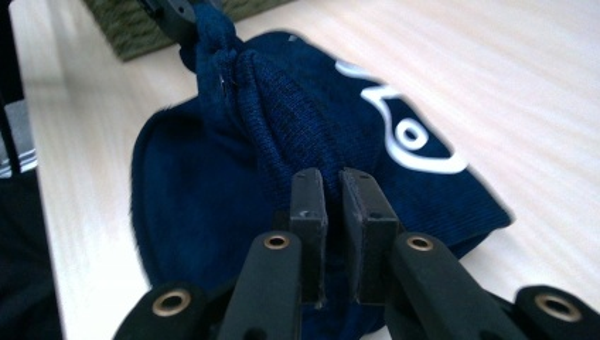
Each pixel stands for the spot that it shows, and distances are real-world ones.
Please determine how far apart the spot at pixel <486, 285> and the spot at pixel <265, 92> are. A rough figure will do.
6in
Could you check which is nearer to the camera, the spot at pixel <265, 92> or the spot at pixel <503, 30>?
the spot at pixel <265, 92>
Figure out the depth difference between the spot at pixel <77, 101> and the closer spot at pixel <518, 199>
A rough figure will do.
4in
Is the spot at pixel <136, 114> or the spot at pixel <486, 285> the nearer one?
the spot at pixel <486, 285>
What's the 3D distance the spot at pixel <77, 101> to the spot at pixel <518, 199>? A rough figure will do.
15in
